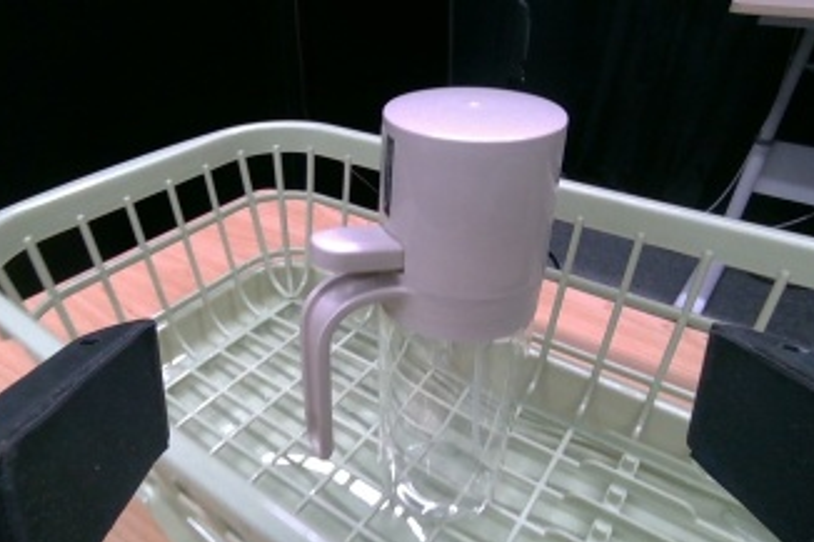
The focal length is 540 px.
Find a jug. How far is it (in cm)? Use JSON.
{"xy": [445, 263], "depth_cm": 16.6}
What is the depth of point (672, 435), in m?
0.286
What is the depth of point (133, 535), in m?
0.285
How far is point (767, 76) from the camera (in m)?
1.521
